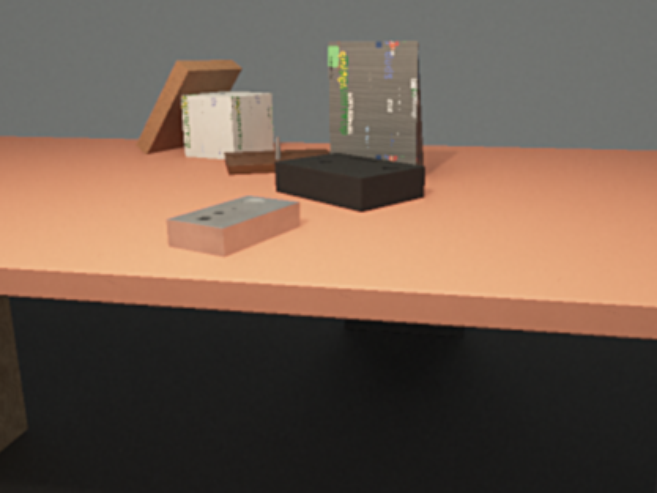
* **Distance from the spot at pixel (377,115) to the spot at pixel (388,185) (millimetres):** 175 mm
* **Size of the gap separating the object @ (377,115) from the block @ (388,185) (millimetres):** 8 mm
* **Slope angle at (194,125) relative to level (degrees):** 90 deg
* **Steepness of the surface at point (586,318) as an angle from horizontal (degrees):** 90 deg
